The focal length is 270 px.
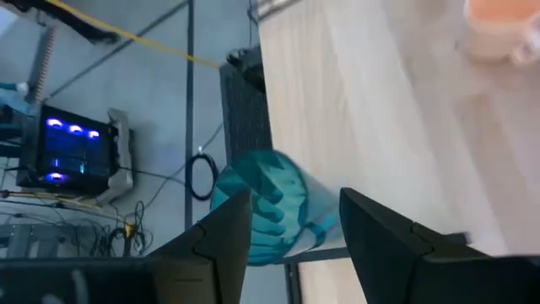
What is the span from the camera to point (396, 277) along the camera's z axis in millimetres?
67

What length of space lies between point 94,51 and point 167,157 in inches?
91.50

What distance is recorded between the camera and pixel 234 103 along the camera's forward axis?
106.2cm

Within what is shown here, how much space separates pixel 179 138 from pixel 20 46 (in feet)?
12.945

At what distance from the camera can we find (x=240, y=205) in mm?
88

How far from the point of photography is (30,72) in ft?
12.379

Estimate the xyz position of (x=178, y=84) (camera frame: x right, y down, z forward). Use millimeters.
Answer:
(-807, -607, 2345)

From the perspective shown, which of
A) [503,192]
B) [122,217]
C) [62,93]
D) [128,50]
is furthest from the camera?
[62,93]

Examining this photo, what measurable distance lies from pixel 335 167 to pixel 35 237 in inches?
115.80

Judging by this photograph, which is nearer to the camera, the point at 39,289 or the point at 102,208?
the point at 39,289

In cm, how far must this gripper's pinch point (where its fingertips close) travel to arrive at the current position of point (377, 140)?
25.2

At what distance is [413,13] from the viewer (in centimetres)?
50.1

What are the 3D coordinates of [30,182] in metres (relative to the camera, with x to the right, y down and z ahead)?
(-1.634, 0.191, 1.829)

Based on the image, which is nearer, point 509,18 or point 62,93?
point 509,18

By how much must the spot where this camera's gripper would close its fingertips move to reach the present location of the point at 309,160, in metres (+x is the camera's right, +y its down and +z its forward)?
(0.040, -0.012, 0.260)

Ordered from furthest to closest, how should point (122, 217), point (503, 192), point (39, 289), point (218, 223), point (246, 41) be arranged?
point (122, 217) → point (246, 41) → point (503, 192) → point (218, 223) → point (39, 289)

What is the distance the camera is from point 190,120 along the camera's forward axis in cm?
213.1

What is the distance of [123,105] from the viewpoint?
8.881 ft

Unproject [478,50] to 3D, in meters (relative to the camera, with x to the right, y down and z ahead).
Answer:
(0.306, -0.155, 0.401)

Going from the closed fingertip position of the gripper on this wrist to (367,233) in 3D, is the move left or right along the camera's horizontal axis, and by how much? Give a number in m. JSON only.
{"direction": "right", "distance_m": 0.019}

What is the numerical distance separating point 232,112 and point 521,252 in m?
0.897

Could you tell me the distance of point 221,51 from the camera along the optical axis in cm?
216.0

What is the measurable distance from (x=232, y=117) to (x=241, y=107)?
53mm

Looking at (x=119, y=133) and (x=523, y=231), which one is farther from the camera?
(x=119, y=133)

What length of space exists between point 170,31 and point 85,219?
1.918 meters

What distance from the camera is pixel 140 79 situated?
2683 mm

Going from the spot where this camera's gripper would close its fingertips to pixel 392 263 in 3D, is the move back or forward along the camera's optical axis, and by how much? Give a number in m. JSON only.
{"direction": "back", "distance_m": 0.040}
